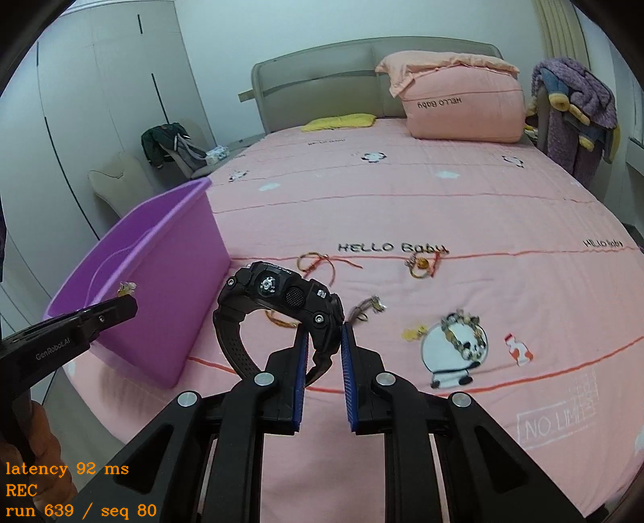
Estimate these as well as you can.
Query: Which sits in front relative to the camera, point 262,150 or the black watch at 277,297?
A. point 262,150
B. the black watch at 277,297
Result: B. the black watch at 277,297
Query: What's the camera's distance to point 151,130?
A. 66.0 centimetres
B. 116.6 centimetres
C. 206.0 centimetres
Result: B. 116.6 centimetres
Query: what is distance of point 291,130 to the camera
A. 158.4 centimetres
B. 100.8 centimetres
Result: A. 158.4 centimetres
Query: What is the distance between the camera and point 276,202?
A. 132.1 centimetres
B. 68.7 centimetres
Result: B. 68.7 centimetres
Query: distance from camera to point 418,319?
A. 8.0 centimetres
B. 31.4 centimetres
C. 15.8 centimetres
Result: B. 31.4 centimetres
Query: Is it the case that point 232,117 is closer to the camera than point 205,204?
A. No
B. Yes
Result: A. No
